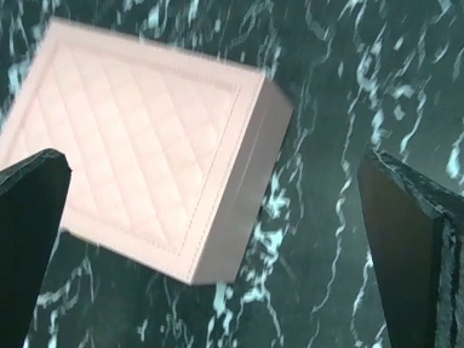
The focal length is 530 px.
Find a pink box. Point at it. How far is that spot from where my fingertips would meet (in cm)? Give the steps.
Where the fingertips would meet: pixel (209, 162), depth ≈ 14.9 cm
Pink box: pixel (162, 118), depth ≈ 43.3 cm
Forward = object depth − fingertip depth = 43.3 − 14.9 = 28.4 cm
Right of the fingertips ≈ -5.3 cm
Down from the fingertips ≈ -0.3 cm
Total distance = √(forward² + right² + down²) = √(28.4² + (-5.3)² + (-0.3)²) = 28.9 cm
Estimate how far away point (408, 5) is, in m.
0.508
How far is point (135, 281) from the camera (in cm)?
51.2
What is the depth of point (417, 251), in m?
0.104
